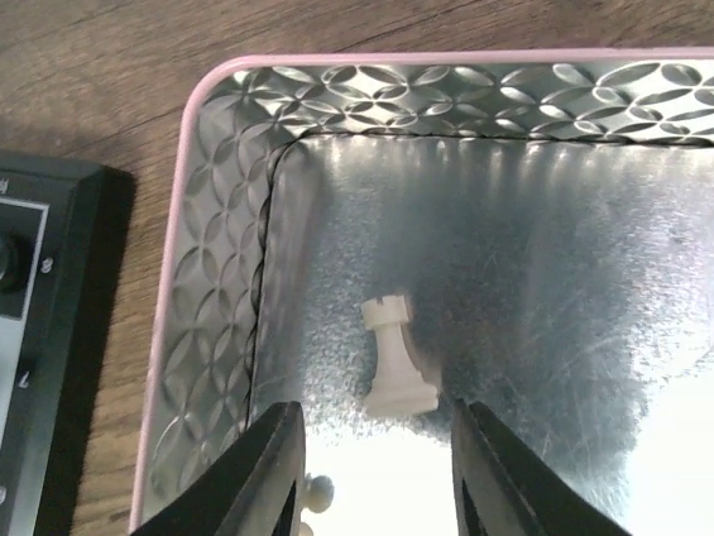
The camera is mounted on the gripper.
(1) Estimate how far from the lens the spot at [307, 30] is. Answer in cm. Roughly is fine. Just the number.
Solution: 14
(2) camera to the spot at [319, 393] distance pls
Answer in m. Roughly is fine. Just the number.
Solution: 0.13
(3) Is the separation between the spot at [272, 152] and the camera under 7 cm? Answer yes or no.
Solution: No
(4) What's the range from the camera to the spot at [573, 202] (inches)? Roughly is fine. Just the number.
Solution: 5
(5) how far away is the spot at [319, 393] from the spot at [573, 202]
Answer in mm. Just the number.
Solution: 82
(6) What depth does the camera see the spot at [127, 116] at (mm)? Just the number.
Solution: 153
